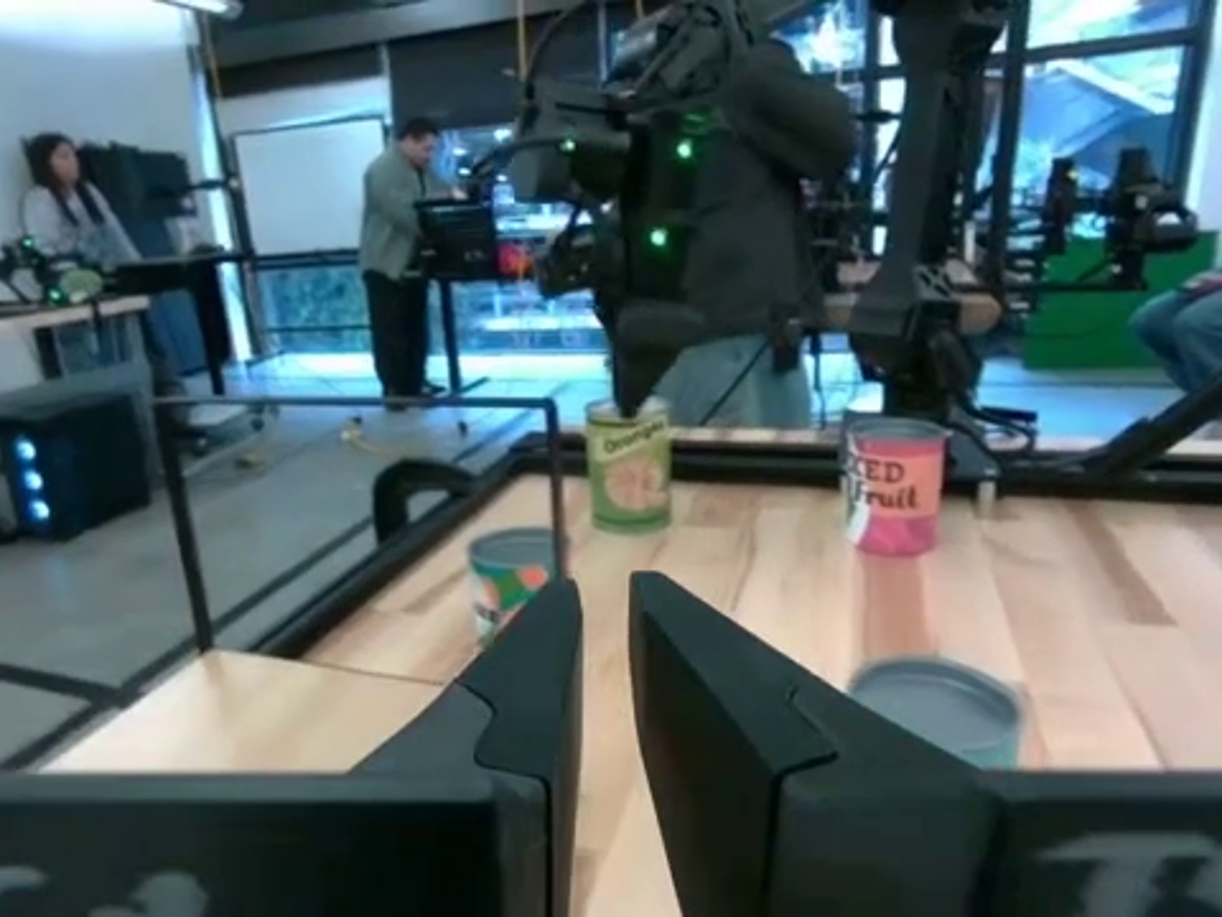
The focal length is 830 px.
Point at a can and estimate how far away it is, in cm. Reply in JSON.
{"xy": [630, 441], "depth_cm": 64.2}
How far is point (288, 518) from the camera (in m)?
3.413
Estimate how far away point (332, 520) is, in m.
3.349
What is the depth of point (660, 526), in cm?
66.3
